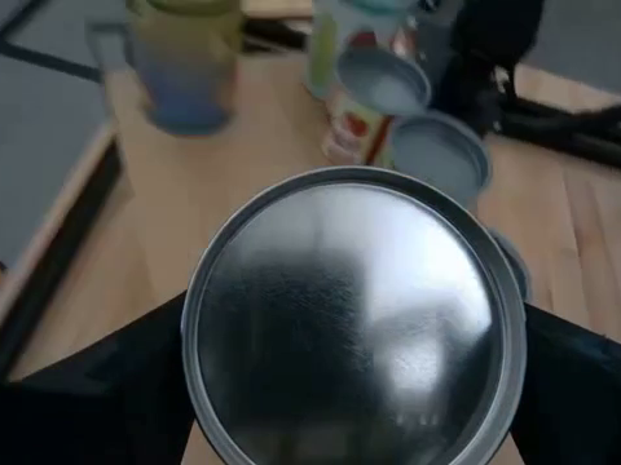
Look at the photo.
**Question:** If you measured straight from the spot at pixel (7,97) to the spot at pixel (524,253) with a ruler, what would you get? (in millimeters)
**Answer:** 1778 mm.

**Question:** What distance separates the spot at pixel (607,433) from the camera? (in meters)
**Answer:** 0.064 m.

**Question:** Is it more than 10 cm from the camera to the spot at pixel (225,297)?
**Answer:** No.

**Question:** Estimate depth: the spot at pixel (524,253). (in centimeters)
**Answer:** 48.1 cm.

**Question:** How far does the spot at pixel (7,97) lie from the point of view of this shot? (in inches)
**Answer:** 59.8 in.

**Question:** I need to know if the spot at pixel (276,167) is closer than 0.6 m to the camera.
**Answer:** Yes.

